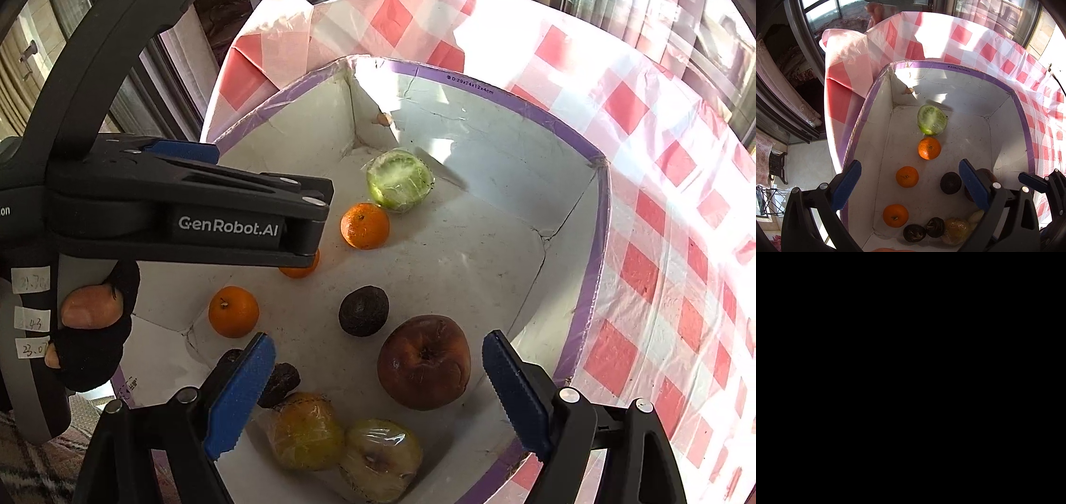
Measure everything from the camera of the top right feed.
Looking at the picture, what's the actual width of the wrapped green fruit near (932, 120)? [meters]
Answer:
I'd put it at 0.060 meters.
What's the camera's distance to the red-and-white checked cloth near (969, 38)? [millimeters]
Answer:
Roughly 255 millimeters.
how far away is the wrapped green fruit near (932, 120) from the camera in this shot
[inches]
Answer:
The wrapped green fruit near (932, 120) sits about 8.6 inches away.
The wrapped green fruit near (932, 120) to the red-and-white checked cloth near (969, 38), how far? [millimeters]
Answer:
Roughly 295 millimeters.
